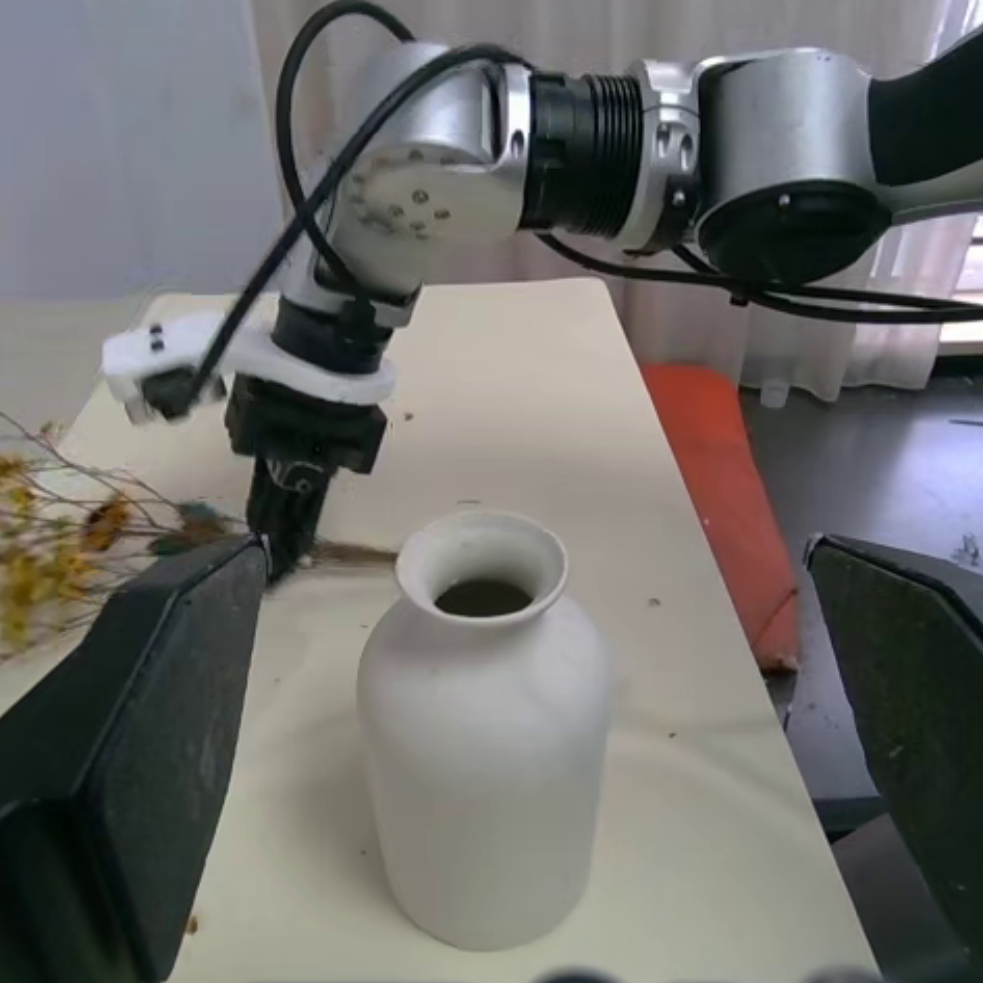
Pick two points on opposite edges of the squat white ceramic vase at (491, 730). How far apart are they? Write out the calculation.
Physical size ≈ 7.0 cm
Edges: (362, 730), (607, 730)
Size in pixels = 607 - 362 = 245 px
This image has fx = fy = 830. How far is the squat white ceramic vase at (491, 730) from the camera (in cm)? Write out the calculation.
Depth = focal length · physical size / size in pixels = 830 · 7.0 / 245 = 23.7 cm
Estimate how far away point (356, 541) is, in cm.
44.0
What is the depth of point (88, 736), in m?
0.06
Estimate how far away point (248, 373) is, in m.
0.34
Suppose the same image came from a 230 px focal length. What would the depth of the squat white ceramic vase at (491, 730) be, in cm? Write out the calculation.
Depth = focal length · physical size / size in pixels = 230 · 7.0 / 245 = 6.6 cm
